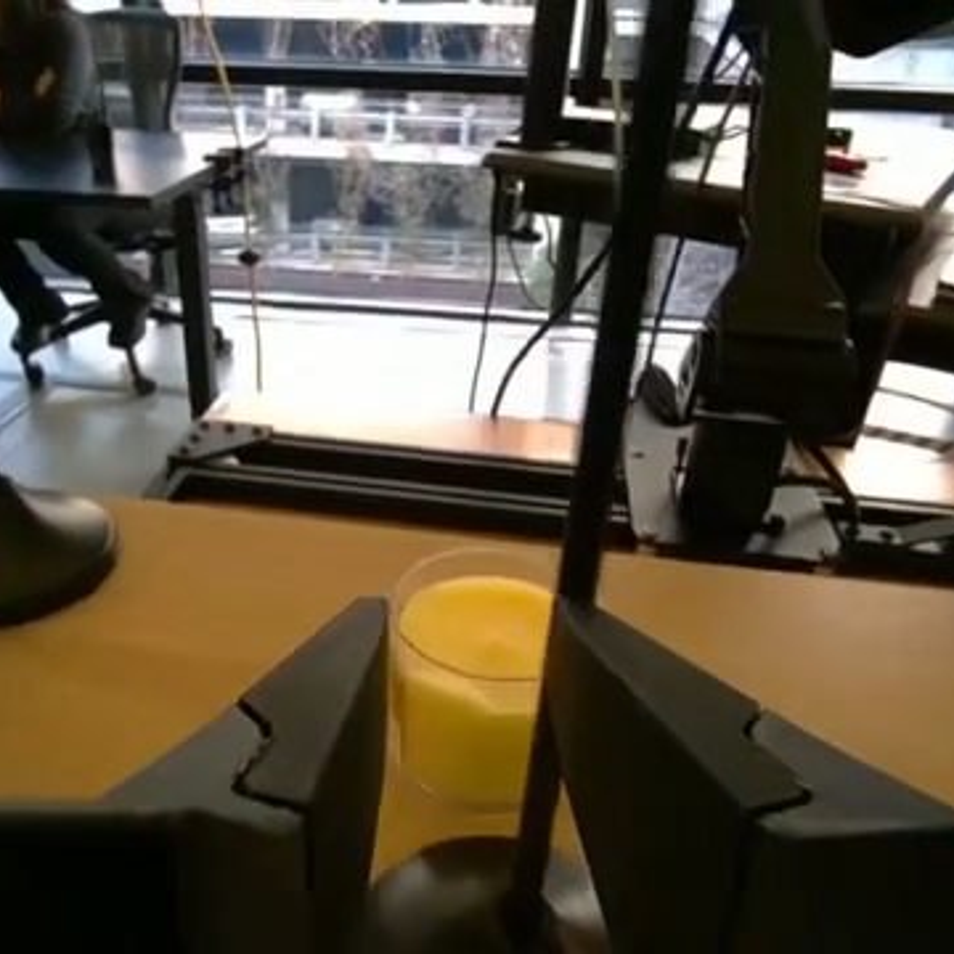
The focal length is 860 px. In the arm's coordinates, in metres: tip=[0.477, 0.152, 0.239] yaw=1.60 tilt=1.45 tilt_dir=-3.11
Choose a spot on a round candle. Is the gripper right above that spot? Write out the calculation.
Round candle: at (475, 618)
Where the gripper would land: below the image
Offset right in the image ≈ 0.011 m
Offset up in the image ≈ 0.080 m
Image right, in the arm's axes = (cos(yaw), sin(yaw)) = (cos(1.60), sin(1.60)) = (-0.029, 1.000)
Image up, in the arm's axes = (-sin(yaw), cos(yaw)) = (-1.000, -0.029)
Move = offset right · image right + offset up · image up = 0.011 · (-0.029, 1.000) + 0.080 · (-1.000, -0.029) = (-0.080, 0.009) m
New position = tip + move = (0.477, 0.152) + (-0.080, 0.009) = (0.397, 0.161) m
Distance to move = √((-0.080)² + 0.009²) = 0.081 m
Lined up (within 0.02 m)? 0.081 ≥ 0.02, so no
